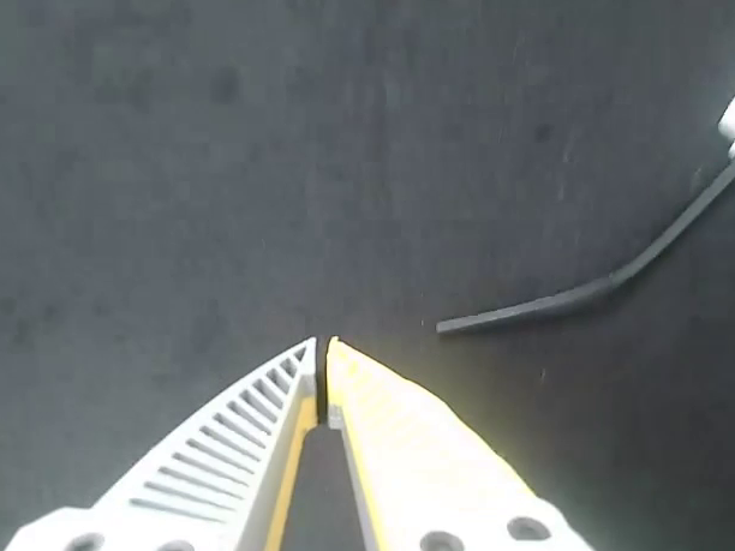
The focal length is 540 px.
| pixel column 533, row 269 distance from viewpoint | 20.3 centimetres |
| depth to pixel column 602, row 433 | 19.3 centimetres |
| camera depth of pixel column 619, row 418 | 19.4 centimetres |
| pixel column 396, row 343–pixel column 396, row 351 distance | 0.3 centimetres |
| viewer distance to pixel column 396, row 351 | 20.0 centimetres |
| pixel column 396, row 343 distance to camera | 20.1 centimetres |
